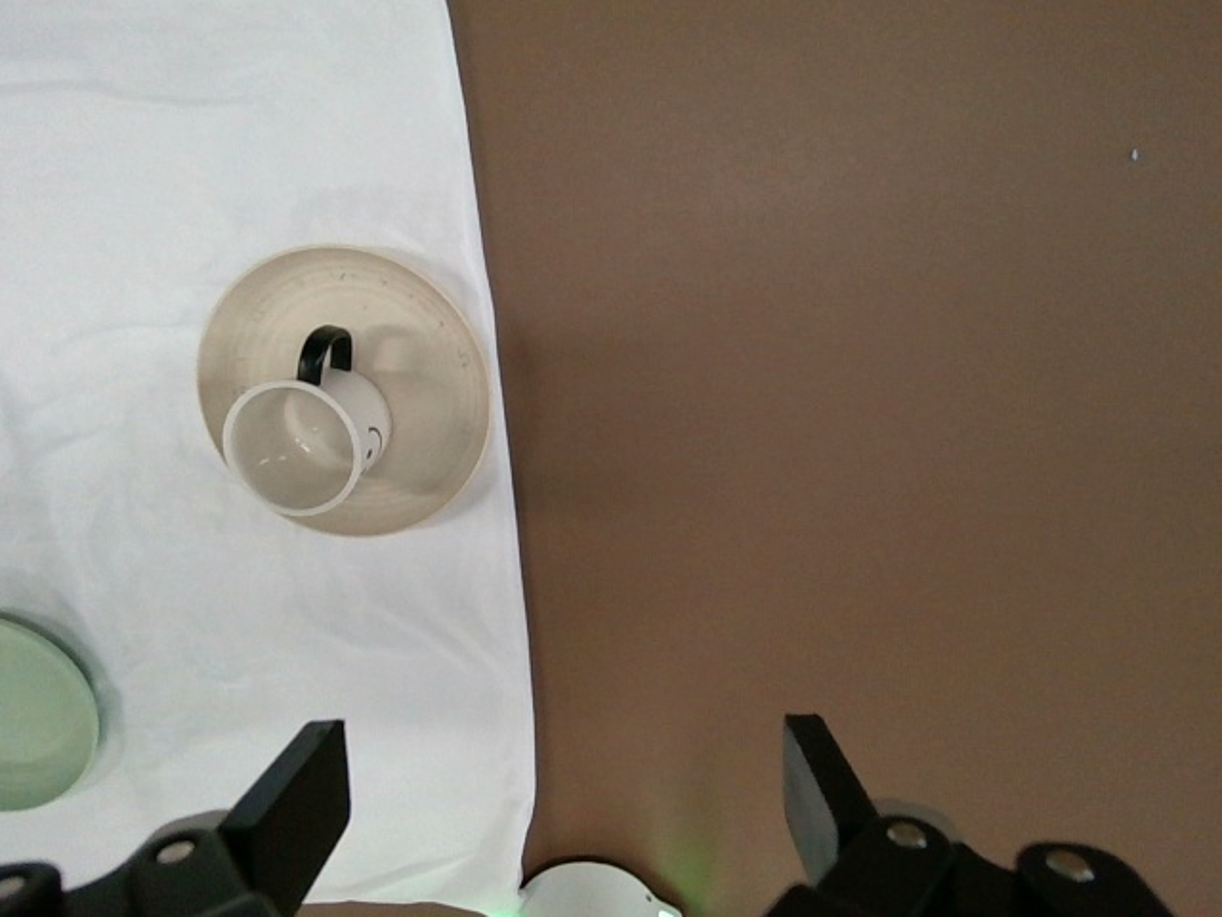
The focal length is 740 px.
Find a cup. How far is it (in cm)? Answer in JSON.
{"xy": [302, 438], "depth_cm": 58.1}
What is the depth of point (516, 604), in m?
0.625
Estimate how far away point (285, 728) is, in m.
0.668
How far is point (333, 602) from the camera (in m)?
0.630
